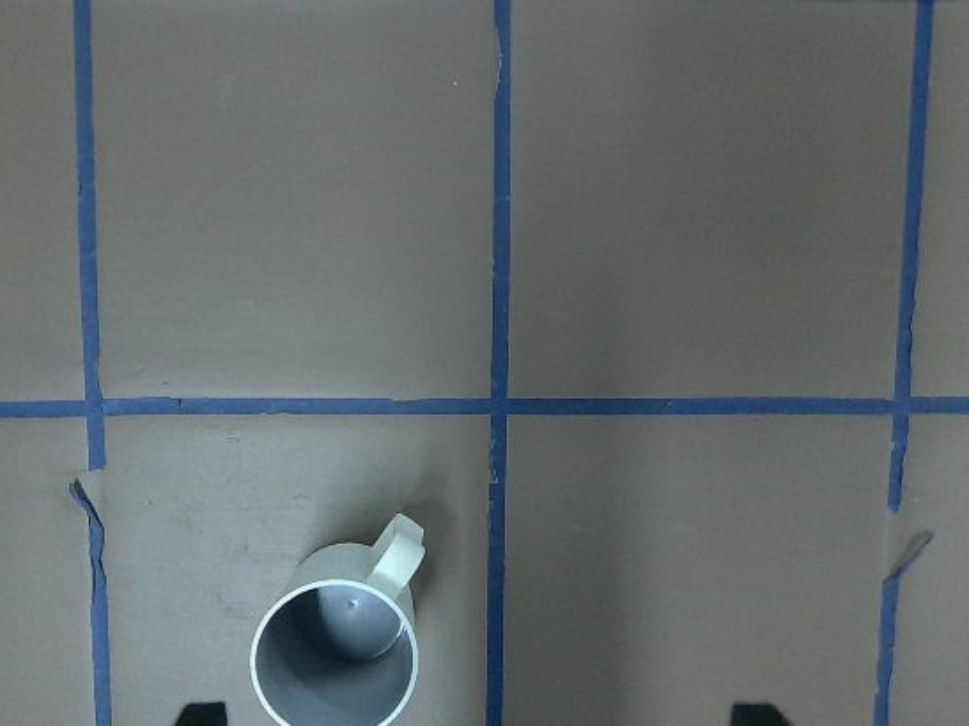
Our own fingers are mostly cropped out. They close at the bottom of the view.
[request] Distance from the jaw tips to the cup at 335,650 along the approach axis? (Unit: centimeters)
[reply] 32.9 cm
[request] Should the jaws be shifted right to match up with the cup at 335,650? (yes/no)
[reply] no
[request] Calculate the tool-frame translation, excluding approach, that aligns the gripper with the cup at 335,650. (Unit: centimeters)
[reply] left: 5.7 cm, down: 11.4 cm
